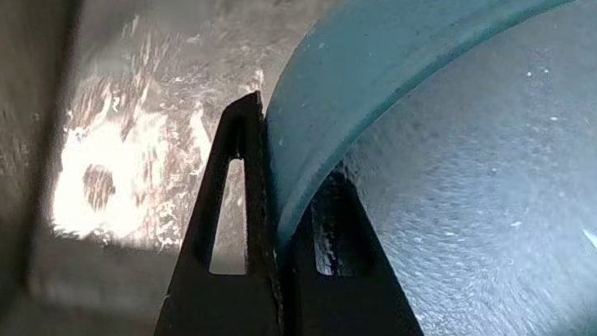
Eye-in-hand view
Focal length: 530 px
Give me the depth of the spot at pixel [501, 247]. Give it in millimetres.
I'd say 196 millimetres.
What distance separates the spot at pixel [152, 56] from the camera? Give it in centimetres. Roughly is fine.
It's 35 centimetres away.
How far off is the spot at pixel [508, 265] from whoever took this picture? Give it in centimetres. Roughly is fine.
That's 20 centimetres.
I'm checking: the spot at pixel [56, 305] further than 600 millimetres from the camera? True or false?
False
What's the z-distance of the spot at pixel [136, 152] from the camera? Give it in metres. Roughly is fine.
0.36 metres, roughly.
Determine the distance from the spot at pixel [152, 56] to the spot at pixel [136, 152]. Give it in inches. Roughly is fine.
Looks like 3 inches.
